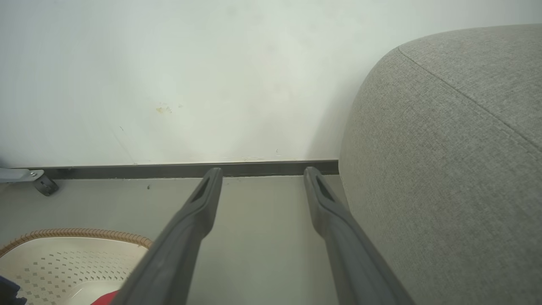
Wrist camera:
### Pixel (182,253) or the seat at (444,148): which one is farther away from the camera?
The seat at (444,148)

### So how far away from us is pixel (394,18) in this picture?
Around 30.7 cm

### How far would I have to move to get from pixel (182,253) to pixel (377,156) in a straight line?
Around 23.0 cm

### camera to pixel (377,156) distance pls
Around 23.9 cm

